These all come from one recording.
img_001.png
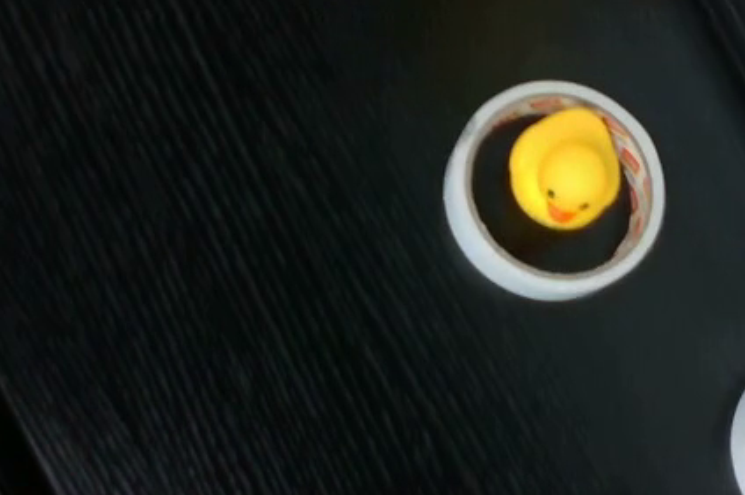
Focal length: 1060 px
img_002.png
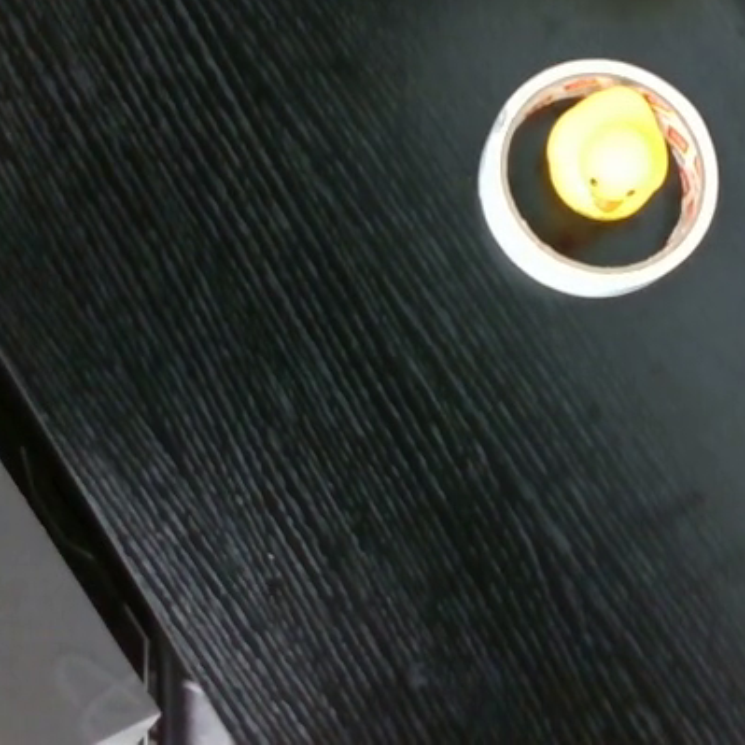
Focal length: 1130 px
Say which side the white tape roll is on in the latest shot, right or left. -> Right.
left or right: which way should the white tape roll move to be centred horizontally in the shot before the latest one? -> Left.
